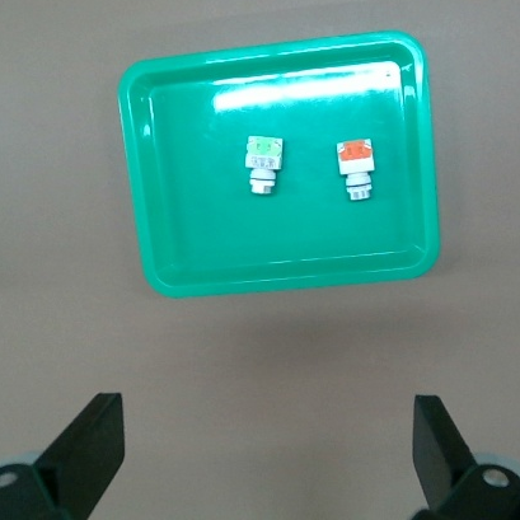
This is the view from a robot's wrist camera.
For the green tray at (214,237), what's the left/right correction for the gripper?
From here, 9 cm left.
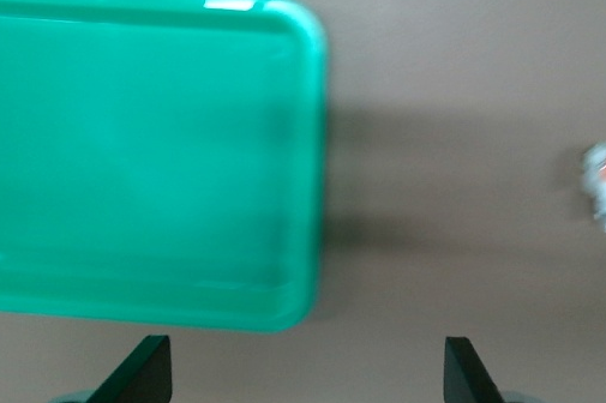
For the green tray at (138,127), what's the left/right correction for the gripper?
From here, 15 cm left.
